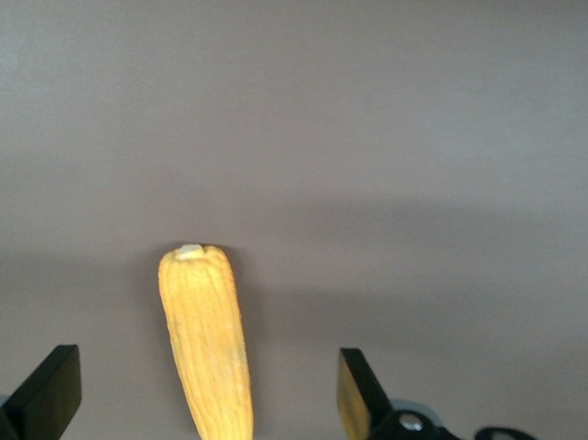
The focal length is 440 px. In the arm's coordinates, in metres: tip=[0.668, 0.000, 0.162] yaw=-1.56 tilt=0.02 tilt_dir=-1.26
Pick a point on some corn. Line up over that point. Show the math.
Corn: pixel (197, 287)
Spot straight below the gripper: (219, 269)
Error right in the picture ~ -0.014 m
Error up in the picture ~ -0.010 m
Picture right, in the arm's axes = (cos(yaw), sin(yaw)) = (cos(-1.56), sin(-1.56)) = (0.011, -1.000)
Picture up, in the arm's axes = (-sin(yaw), cos(yaw)) = (1.000, 0.011)
Move = error right * picture right + error up * picture up = -0.014 * (0.011, -1.000) + (-0.010) * (1.000, 0.011) = (-0.010, 0.014) m
Target = tip + move = (0.668, 0.000) + (-0.010, 0.014) = (0.658, 0.014) m
Distance to move = sqrt((-0.010)**2 + 0.014**2) = 0.017 m
Lined up already (within 0.02 m)? 0.017 < 0.02, so yes
